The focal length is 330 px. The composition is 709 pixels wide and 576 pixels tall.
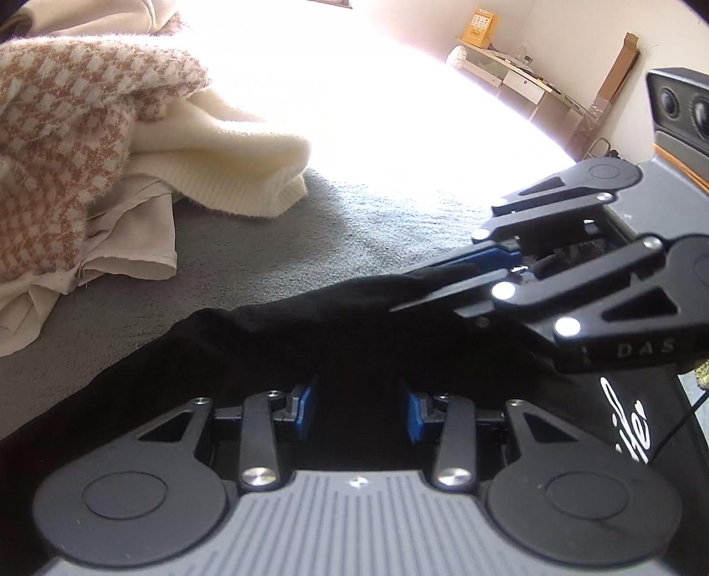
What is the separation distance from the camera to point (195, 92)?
7.28 inches

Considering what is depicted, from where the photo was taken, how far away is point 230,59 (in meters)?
0.411

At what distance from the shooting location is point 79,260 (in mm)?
131

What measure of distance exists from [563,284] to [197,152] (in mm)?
212

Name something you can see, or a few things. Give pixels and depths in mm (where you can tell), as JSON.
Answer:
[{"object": "black cloth garment", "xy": [309, 328]}, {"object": "beige thin cloth", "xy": [129, 247], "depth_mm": 146}, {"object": "brown-and-white houndstooth knit", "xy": [66, 132]}, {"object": "white low desk", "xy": [514, 73], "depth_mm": 1280}, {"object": "cream fluffy knit", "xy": [231, 163], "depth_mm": 192}, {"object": "yellow box", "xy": [479, 29]}]

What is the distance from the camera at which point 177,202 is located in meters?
0.188

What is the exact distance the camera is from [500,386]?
16.4 cm

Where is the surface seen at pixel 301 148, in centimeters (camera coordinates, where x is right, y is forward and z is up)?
(-3.8, 21.0, 10.9)

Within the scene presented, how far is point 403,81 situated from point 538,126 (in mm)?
1238

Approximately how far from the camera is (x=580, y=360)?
72 millimetres

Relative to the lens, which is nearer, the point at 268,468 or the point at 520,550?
the point at 520,550

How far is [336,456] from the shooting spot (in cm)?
13.1

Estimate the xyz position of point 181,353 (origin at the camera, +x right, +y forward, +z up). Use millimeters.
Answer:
(-78, 132, -22)

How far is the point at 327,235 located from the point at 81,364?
0.169m

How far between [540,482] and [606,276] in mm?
61

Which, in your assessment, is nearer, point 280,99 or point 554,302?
point 554,302

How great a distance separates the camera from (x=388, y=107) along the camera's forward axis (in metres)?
0.425
